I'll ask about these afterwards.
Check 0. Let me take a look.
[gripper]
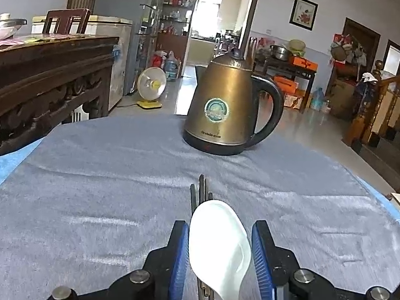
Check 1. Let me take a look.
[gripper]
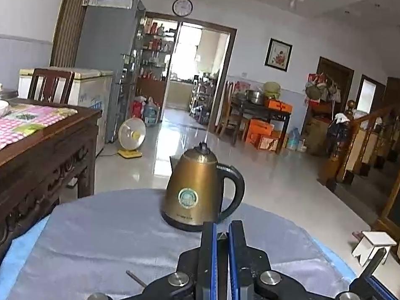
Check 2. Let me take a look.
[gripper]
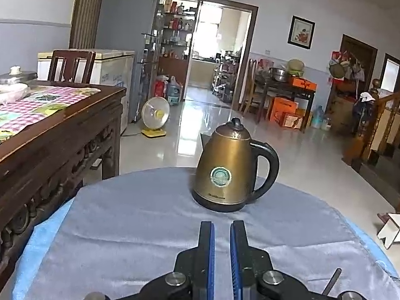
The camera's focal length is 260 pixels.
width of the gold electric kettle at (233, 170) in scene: 0.21 m
